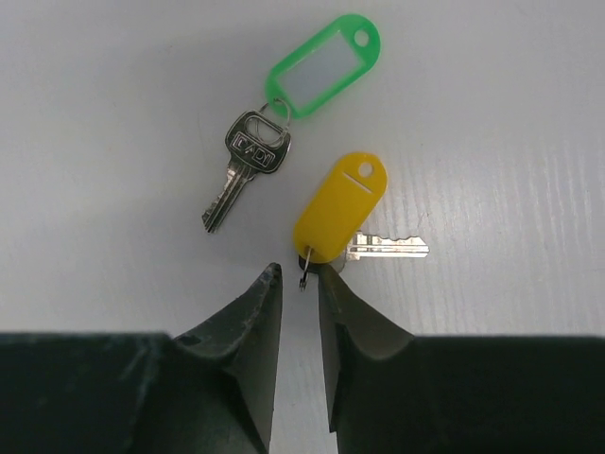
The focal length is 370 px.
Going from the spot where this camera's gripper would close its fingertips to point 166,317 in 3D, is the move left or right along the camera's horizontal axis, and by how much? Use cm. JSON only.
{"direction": "left", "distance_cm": 5.9}

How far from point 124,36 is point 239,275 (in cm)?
10.7

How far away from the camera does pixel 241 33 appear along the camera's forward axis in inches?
5.61

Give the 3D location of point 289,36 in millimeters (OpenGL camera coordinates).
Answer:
(-5, 75, -141)

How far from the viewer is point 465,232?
14.9 cm

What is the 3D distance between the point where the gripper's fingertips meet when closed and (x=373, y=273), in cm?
3.1

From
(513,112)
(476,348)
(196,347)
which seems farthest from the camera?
(513,112)

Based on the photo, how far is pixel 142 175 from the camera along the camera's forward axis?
0.504ft

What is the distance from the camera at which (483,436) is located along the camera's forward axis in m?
0.030

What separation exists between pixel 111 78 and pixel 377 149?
11.2 centimetres

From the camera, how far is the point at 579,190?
144mm

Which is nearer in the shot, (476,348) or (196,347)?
(476,348)

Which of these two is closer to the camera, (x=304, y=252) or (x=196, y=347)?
(x=196, y=347)

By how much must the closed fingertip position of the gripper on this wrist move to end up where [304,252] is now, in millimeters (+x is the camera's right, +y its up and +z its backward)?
(2, 8, -3)

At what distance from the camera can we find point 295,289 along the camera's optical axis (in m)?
0.157

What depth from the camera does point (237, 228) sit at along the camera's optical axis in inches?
6.08

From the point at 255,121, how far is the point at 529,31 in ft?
0.357

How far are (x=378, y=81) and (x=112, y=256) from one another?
134 millimetres

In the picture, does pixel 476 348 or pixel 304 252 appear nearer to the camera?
pixel 476 348

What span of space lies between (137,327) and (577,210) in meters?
0.192

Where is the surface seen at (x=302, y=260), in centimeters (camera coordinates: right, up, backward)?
(-0.1, -1.3, -15.4)

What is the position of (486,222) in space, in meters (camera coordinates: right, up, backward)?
(0.074, 0.003, -0.148)

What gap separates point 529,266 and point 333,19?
0.413 feet

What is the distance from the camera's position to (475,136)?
14.3 centimetres

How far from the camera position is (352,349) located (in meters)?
0.067

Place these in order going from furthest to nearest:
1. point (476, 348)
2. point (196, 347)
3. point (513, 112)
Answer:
point (513, 112)
point (196, 347)
point (476, 348)

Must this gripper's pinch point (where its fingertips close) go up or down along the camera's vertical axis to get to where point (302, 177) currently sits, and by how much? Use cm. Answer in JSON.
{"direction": "up", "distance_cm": 3.9}
